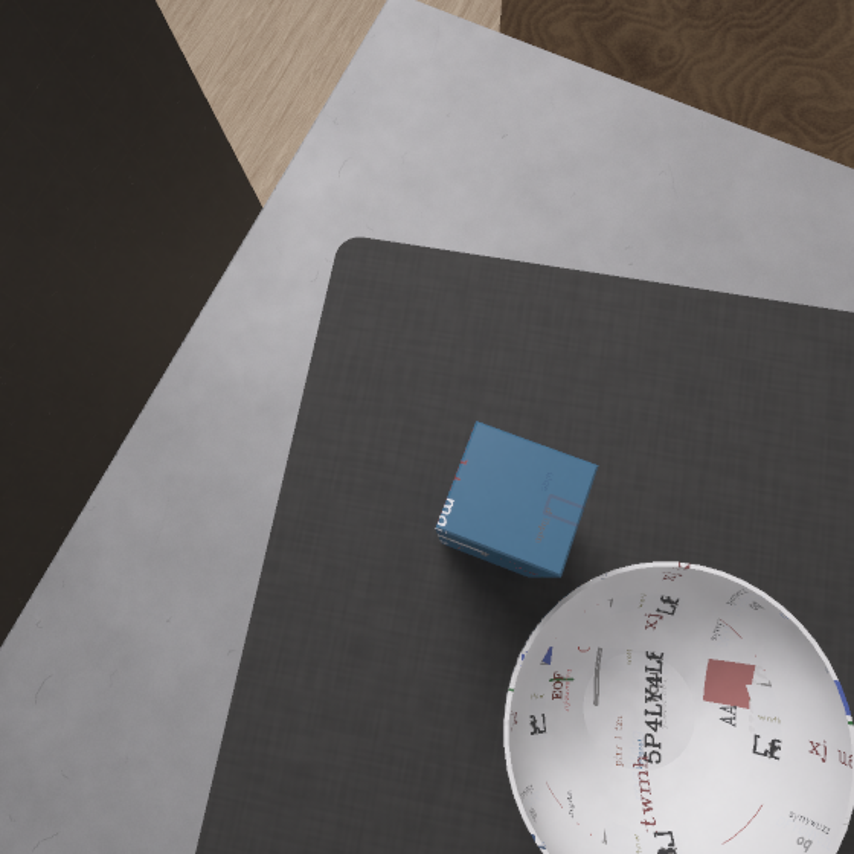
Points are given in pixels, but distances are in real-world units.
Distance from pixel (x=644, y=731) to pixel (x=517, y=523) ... 14.4 cm
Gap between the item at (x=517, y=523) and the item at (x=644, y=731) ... 1.1 cm
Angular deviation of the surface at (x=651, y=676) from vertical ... 90°
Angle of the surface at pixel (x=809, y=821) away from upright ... 18°
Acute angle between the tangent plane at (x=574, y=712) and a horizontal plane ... 36°
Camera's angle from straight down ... 13°
